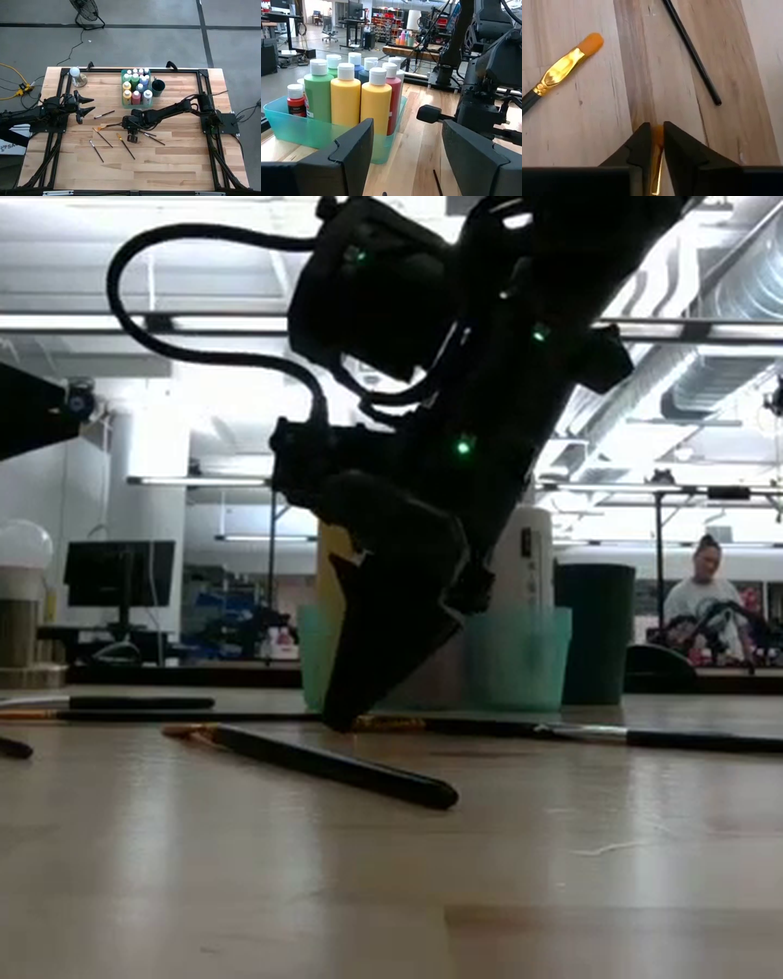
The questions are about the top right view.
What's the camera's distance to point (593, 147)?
10.2cm.
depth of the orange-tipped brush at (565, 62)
10.2cm.
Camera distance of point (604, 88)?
10.4cm.
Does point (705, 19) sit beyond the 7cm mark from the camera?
Yes.
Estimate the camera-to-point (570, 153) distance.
10.1cm.
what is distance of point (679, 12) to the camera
11.0cm.
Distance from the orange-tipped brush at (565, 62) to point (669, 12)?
7.0cm.
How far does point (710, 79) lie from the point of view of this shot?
10.5cm.
